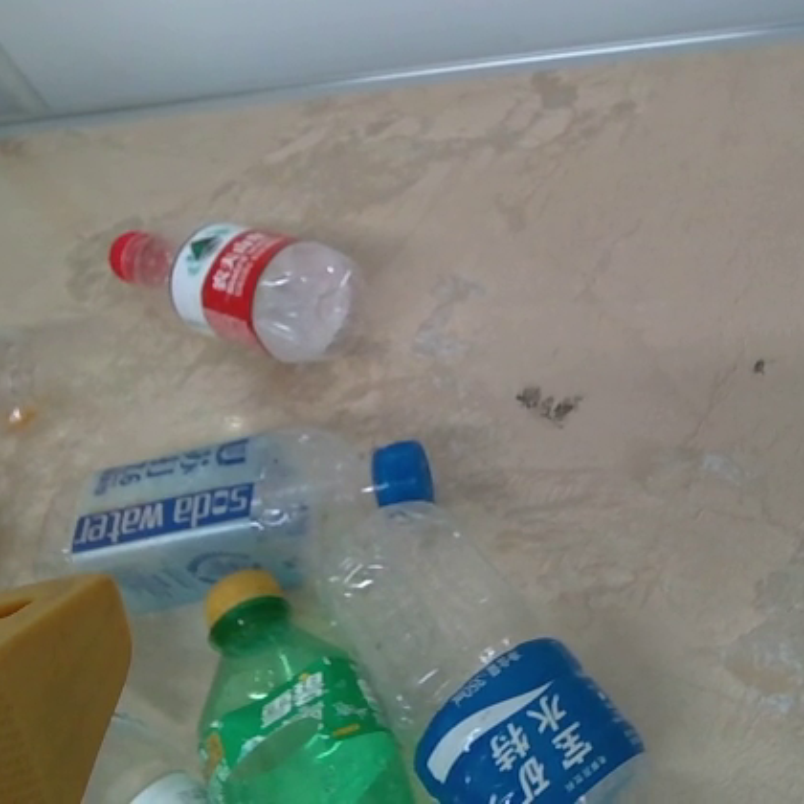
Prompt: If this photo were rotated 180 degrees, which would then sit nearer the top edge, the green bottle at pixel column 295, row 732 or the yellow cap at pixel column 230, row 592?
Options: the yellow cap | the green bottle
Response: the green bottle

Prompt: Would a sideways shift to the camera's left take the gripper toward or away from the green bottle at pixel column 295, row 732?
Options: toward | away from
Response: toward

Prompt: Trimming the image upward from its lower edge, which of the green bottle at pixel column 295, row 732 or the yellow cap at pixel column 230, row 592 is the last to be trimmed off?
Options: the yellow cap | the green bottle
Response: the yellow cap

